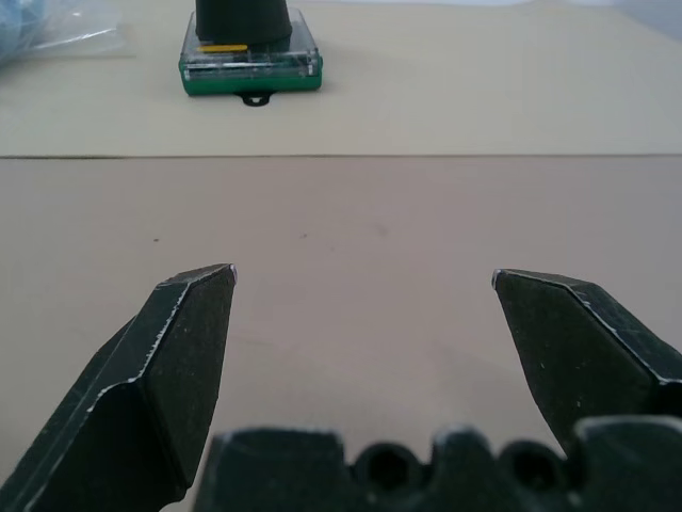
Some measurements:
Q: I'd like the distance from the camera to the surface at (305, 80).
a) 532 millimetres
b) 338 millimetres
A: b
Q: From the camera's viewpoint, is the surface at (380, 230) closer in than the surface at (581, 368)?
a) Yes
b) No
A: b
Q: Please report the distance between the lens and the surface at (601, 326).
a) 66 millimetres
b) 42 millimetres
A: a
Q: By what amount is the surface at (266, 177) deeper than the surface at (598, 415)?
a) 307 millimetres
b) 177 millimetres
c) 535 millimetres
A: b
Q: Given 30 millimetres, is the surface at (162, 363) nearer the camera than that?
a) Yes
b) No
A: b
